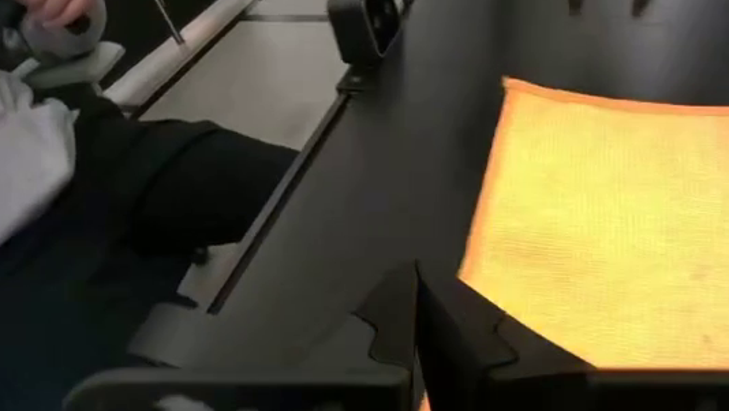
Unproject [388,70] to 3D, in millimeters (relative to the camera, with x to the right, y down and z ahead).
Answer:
(16, -89, 291)

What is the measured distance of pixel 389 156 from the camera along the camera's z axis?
24.2 cm

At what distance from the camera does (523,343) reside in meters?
0.06

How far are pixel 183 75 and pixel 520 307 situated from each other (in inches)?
86.99

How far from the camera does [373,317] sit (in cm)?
7.3

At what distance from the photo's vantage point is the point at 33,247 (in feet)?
1.66

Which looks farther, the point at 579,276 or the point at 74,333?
the point at 74,333

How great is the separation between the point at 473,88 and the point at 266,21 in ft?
7.21

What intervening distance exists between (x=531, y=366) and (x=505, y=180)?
0.17m

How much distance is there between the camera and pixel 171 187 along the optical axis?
56.3 cm

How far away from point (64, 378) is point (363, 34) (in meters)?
0.50

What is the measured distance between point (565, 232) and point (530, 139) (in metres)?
0.06

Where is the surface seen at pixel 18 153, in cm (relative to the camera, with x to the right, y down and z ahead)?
(-38.9, -5.8, 49.5)

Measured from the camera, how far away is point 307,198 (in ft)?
0.78

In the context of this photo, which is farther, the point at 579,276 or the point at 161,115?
the point at 161,115

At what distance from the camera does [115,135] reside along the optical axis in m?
0.60

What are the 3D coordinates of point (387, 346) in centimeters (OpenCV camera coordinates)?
(0.3, 2.0, 6.4)

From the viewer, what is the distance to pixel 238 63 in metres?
2.00

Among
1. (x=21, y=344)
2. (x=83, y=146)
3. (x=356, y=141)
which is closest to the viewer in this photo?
(x=356, y=141)

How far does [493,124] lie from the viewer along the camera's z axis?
0.780 ft

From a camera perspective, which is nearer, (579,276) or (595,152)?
(579,276)

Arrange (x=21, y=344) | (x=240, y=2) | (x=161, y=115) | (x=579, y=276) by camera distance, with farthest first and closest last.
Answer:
1. (x=240, y=2)
2. (x=161, y=115)
3. (x=21, y=344)
4. (x=579, y=276)

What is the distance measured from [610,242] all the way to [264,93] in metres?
1.76
